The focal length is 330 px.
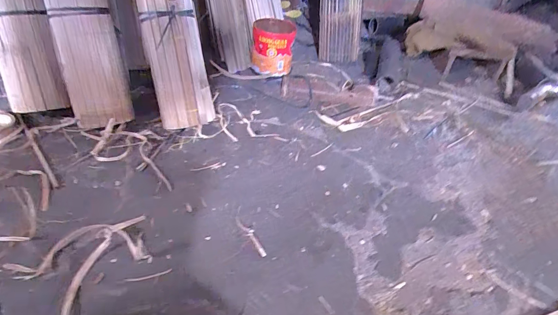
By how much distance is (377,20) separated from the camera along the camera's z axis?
1.531m

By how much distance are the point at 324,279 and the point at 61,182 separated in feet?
1.969

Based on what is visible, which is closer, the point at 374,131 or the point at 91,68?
the point at 91,68

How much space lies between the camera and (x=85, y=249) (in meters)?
0.613

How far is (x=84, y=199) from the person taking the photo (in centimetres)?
70.7

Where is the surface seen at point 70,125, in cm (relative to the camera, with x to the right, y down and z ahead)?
(-53.0, -8.2, 85.1)

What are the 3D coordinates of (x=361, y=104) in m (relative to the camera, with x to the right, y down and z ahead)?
(0.266, -0.170, 1.078)

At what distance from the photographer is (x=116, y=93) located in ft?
2.765

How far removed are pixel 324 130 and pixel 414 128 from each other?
292 millimetres

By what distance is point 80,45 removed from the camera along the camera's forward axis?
817 mm

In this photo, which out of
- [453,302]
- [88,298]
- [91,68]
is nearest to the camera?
[88,298]

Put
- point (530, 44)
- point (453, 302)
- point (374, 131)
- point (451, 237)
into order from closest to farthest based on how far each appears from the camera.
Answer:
point (453, 302) < point (451, 237) < point (374, 131) < point (530, 44)

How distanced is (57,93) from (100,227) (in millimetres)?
446

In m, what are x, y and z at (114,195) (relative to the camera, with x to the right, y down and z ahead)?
(-0.356, 0.082, 0.724)

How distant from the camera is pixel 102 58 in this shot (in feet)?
2.742

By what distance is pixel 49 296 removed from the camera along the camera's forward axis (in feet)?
1.841

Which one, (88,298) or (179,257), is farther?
(179,257)

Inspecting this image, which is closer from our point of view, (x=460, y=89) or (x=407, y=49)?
(x=460, y=89)

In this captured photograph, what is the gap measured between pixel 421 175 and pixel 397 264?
29.3 centimetres

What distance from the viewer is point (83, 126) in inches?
33.28

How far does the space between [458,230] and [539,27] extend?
3.910ft

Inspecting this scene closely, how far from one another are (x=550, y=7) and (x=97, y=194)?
2.262 m

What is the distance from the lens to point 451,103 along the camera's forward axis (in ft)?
3.858
